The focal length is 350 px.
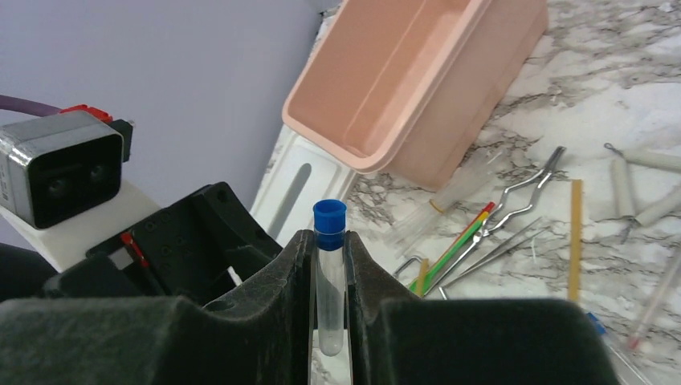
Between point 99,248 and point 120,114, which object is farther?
point 120,114

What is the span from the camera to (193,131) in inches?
26.46

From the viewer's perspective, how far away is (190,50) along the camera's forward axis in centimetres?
65.2

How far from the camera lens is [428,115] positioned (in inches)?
12.91

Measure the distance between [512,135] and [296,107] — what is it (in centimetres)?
26.8

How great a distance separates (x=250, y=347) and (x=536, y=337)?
0.036 m

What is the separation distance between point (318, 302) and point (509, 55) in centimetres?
35.9

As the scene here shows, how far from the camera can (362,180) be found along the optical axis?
528mm

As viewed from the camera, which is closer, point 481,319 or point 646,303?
point 481,319

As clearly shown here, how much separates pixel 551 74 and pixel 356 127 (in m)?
0.256

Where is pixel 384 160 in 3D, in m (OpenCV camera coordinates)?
(0.038, -0.031, 0.314)

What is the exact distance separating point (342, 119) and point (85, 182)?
0.382 metres

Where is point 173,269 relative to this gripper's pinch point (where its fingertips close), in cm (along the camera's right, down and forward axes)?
(-8.3, 2.0, 3.2)

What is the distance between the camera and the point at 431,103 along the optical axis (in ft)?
1.054

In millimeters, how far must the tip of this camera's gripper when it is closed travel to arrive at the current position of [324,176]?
423

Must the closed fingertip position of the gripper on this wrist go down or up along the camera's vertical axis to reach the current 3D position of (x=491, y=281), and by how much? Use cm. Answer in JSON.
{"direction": "down", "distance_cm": 7.0}

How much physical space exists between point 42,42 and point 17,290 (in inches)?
20.31

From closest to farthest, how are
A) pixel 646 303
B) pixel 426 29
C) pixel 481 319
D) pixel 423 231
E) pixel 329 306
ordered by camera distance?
pixel 481 319, pixel 329 306, pixel 646 303, pixel 423 231, pixel 426 29

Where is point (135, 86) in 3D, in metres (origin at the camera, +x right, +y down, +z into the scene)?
(-0.360, -0.189, 0.599)

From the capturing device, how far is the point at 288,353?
0.074 m

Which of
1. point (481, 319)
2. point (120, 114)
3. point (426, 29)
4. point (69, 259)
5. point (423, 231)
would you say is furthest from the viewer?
point (120, 114)

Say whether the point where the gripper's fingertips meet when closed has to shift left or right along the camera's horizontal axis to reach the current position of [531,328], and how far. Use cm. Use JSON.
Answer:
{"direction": "right", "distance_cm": 2.3}

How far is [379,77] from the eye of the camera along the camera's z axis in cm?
51.3

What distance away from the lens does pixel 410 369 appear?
3.0 cm

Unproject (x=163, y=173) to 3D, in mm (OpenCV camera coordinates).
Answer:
(-334, -39, 646)

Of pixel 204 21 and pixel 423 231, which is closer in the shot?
pixel 423 231

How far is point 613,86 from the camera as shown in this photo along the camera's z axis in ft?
1.103
